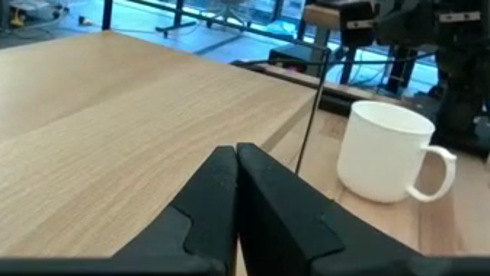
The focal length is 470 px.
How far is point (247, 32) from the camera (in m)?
4.220
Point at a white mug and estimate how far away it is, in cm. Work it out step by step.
Location: (386, 141)
Endpoints: (387, 203), (410, 111)
Size in pixels = sqrt((410 - 387)**2 + (203 - 111)**2) = 95 px
Physical size ~ 10.5 cm
Distance = focal length * physical size / size in pixels = 470 * 10.5 / 95 = 51.9 cm
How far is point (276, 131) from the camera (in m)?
0.282
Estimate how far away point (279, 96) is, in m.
0.344
